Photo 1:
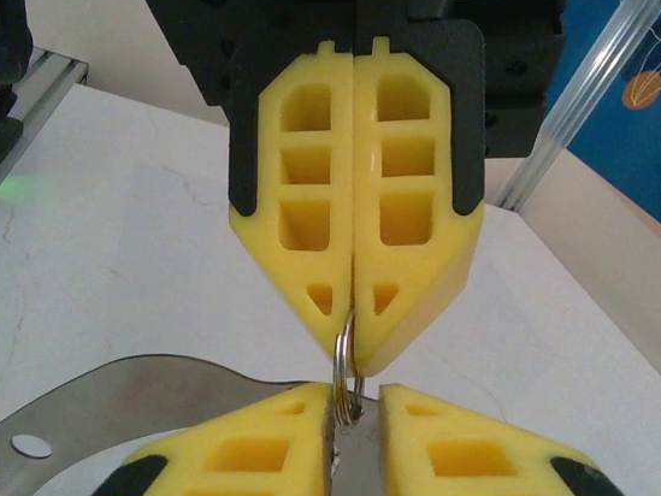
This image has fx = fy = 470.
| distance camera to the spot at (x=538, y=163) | 82.7 cm |
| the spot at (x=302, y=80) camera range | 9.8 cm |
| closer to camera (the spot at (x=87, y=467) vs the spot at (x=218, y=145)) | the spot at (x=87, y=467) |
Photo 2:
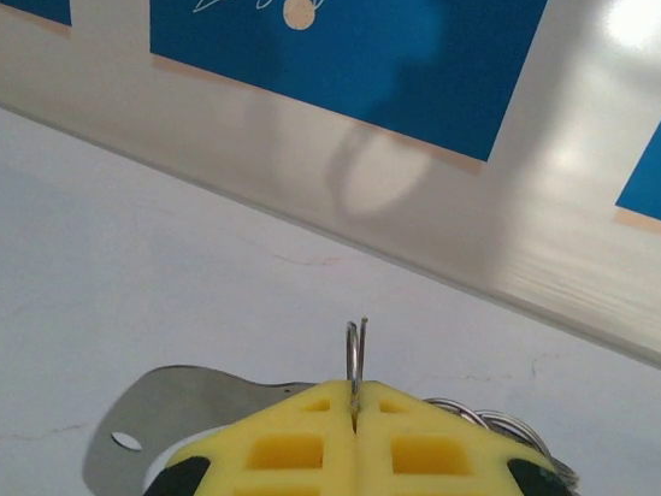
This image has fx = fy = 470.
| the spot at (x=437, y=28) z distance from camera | 42.9 cm |
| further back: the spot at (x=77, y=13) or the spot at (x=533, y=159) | the spot at (x=77, y=13) |
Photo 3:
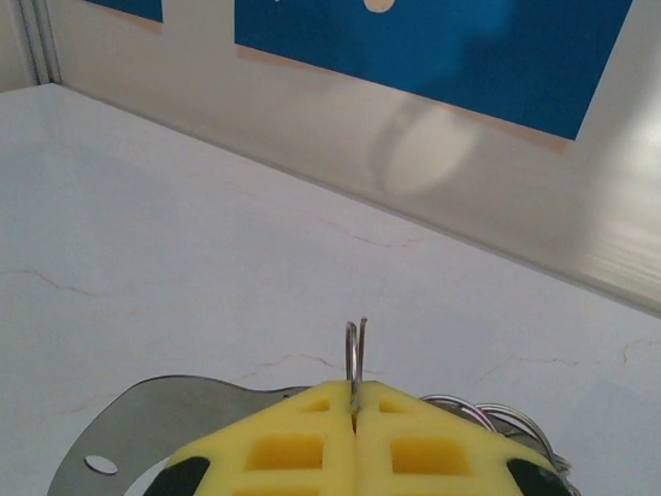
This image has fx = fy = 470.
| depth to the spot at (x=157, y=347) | 34.6 cm |
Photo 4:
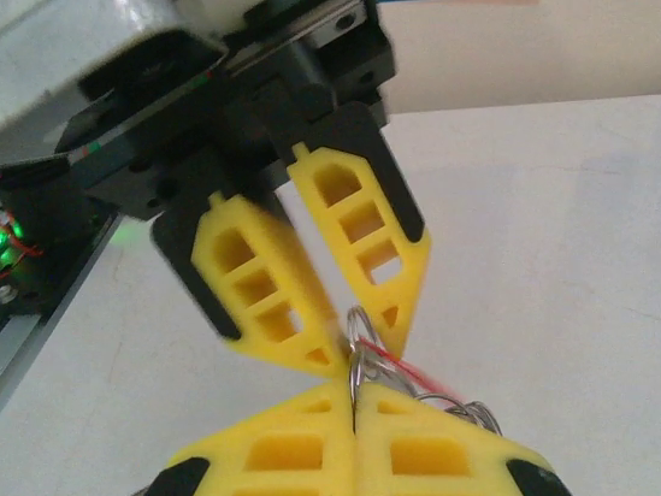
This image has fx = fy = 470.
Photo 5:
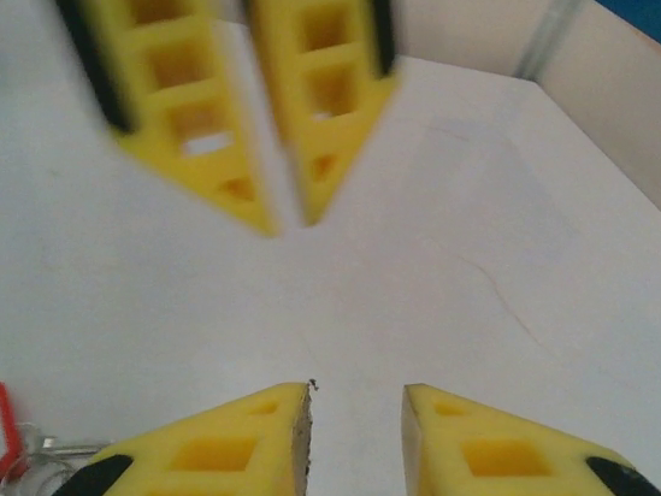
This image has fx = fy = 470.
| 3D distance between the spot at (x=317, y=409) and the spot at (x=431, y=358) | 8.5 cm |
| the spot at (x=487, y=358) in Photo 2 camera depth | 40.9 cm |
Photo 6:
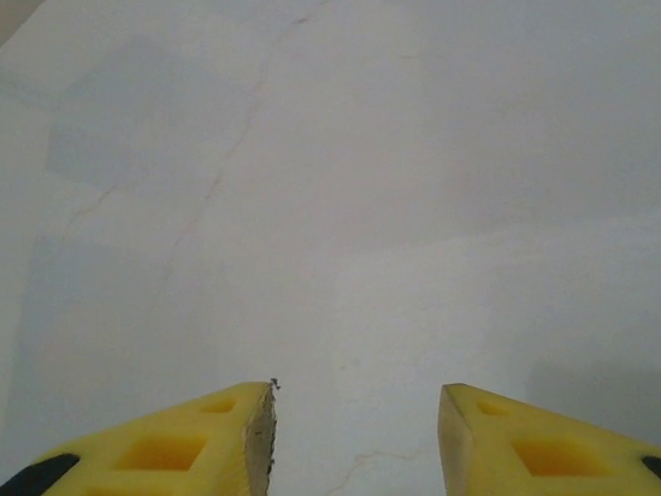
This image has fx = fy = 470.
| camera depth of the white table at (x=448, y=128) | 17.6 cm |
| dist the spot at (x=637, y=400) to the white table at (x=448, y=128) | 10.8 cm |
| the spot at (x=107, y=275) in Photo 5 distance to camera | 28.1 cm |
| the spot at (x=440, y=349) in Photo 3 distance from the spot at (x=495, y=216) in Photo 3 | 20.5 cm |
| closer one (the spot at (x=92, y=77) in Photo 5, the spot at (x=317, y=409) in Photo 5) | the spot at (x=92, y=77) in Photo 5 |
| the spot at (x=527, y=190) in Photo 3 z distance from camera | 48.2 cm |
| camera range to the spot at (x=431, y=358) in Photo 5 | 29.8 cm |
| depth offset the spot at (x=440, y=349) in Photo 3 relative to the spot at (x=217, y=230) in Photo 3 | -10.1 cm |
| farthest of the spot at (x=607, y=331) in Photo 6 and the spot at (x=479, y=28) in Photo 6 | the spot at (x=479, y=28) in Photo 6 |
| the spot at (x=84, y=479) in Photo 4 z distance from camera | 24.3 cm |
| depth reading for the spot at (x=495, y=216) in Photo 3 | 51.3 cm |
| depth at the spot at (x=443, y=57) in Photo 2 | 43.7 cm |
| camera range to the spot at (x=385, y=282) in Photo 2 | 47.6 cm |
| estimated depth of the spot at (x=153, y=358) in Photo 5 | 25.3 cm |
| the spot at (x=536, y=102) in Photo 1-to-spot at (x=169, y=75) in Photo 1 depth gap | 51.3 cm |
